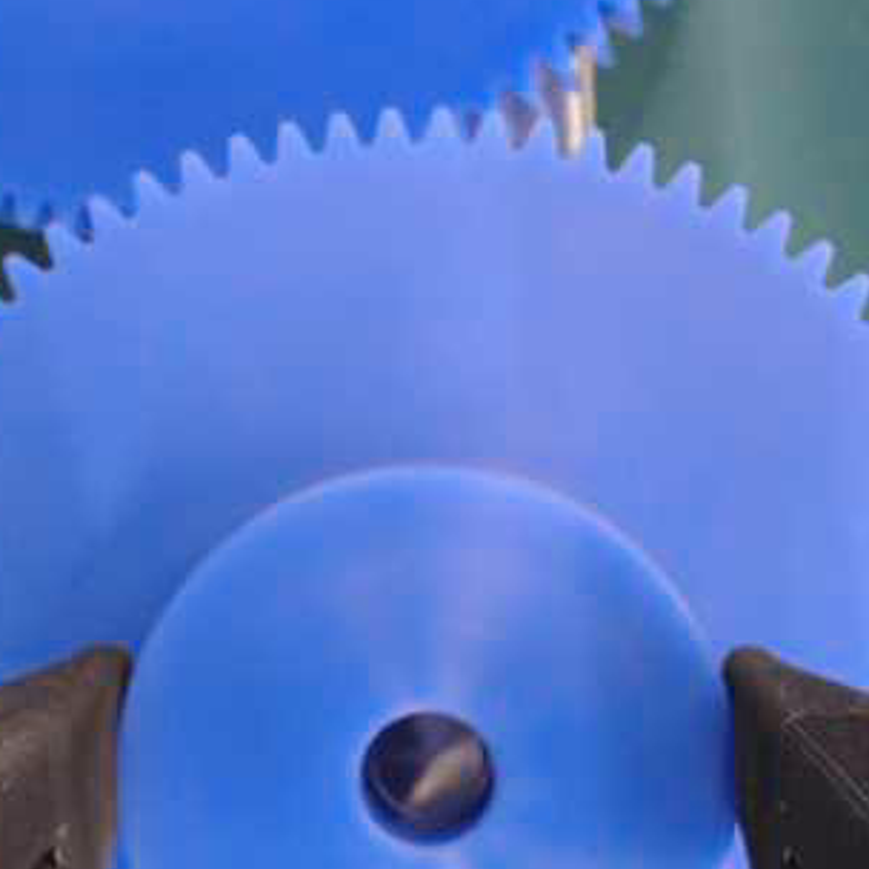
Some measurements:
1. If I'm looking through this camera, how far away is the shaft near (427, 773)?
In this image, the depth of the shaft near (427, 773) is roughly 6.1 inches.
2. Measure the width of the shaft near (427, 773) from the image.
Edge to edge, the shaft near (427, 773) spans 0.4 inches.
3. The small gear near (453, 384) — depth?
Along the camera's viewing axis, the small gear near (453, 384) is 6.4 inches out.
